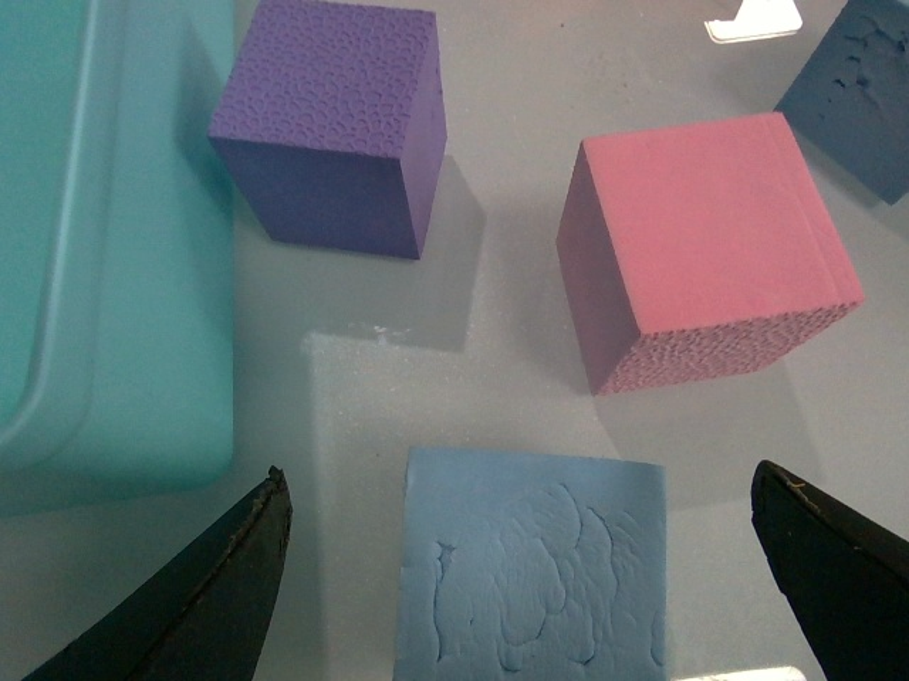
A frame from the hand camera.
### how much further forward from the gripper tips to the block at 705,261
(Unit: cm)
6.2 centimetres

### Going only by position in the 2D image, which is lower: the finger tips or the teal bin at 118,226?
the finger tips

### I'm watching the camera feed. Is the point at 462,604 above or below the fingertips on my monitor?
below

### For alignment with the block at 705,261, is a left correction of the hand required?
no

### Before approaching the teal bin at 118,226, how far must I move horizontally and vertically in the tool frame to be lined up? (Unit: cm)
8.5 centimetres to the left, then 2.9 centimetres up

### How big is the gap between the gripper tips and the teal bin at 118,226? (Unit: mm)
102 millimetres

